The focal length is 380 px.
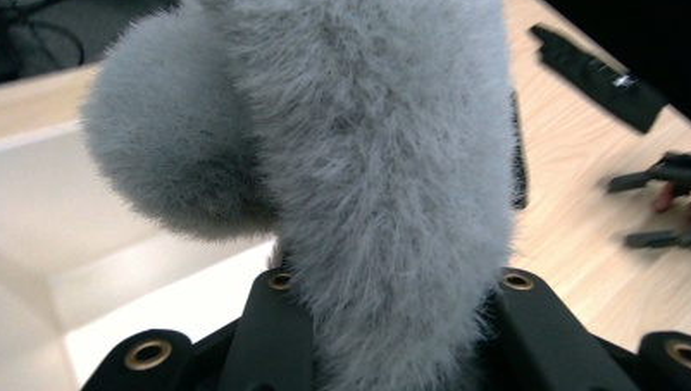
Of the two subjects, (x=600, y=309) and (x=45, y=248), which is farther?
(x=600, y=309)

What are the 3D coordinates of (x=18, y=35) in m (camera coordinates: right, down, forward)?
(-1.078, -0.528, 1.227)

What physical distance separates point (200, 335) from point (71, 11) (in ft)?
5.074

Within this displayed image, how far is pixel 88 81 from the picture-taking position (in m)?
0.388

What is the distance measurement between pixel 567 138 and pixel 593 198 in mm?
90

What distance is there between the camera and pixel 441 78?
0.203 feet

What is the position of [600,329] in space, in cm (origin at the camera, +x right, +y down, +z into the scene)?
(24.6, 13.0, 35.8)

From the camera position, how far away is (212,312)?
11.76 inches

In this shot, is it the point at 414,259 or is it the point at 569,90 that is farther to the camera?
the point at 569,90

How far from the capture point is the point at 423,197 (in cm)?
6.3

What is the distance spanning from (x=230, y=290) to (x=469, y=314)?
0.903 ft

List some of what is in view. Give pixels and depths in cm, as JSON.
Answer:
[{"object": "bin wall", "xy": [31, 190], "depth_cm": 22.3}]

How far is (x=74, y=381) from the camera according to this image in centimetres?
26.0

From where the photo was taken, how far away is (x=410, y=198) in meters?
0.063

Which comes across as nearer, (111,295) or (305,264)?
(305,264)

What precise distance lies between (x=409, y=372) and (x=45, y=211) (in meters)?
0.270

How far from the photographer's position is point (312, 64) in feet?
0.199

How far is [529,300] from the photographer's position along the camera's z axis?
0.071 metres
